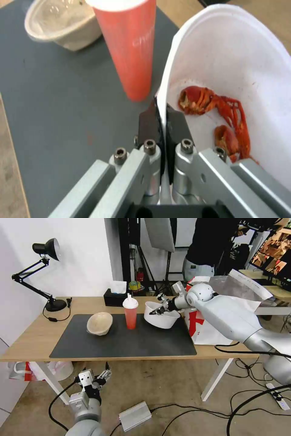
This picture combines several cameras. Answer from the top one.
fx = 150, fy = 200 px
The estimated depth of the point at (281, 101) from the camera is 7.0 inches.
The distance between the lens and the beige bowl seen at (60, 24) is 13.5 inches.
The picture puts the point at (50, 154) at a depth of 10.7 inches.
Given the point at (130, 89) and the point at (252, 51), the farther one from the lens is the point at (130, 89).
Of the point at (136, 55) and the point at (72, 136), the lower depth value goes to the point at (136, 55).
The point at (40, 105) lies at roughly 12.0 inches from the camera.
